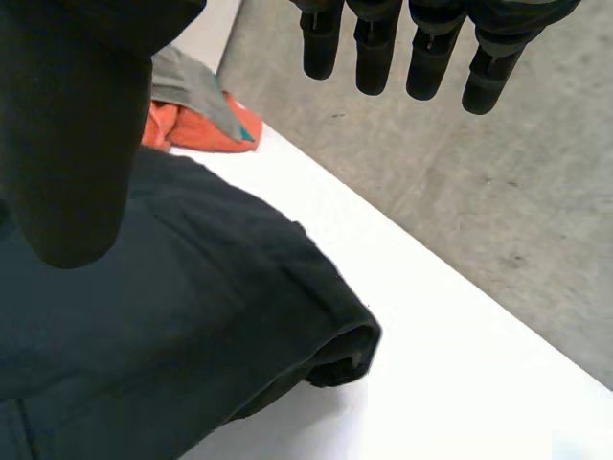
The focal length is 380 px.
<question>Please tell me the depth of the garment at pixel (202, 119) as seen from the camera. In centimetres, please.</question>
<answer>About 55.2 cm.</answer>
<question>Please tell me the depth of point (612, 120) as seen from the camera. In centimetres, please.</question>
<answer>About 50.4 cm.</answer>
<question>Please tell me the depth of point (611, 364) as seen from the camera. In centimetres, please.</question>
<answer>About 53.7 cm.</answer>
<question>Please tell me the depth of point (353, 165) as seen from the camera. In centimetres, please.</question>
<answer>About 75.0 cm.</answer>
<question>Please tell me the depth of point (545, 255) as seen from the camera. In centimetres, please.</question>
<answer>About 57.0 cm.</answer>
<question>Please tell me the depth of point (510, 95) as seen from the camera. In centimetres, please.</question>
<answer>About 57.3 cm.</answer>
